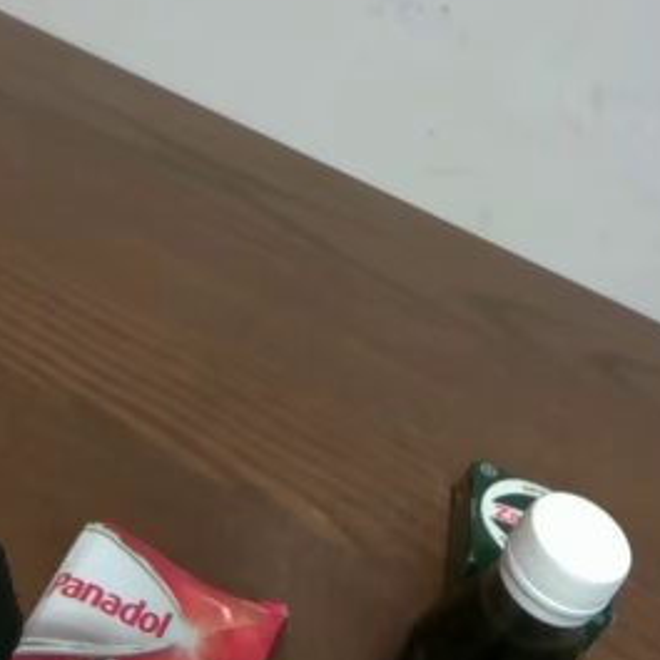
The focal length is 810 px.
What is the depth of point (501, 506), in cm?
33.3
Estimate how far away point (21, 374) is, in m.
0.342
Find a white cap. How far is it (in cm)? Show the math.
Position in the image: (569, 559)
Endpoints: (529, 611), (601, 509)
Size in pixels = √((601 - 529)² + (611 - 509)²) = 125 px
Physical size ≈ 3.3 cm
Depth = focal length × physical size / size in pixels = 810 × 3.3 / 125 = 21.4 cm
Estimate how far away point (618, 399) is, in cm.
49.8
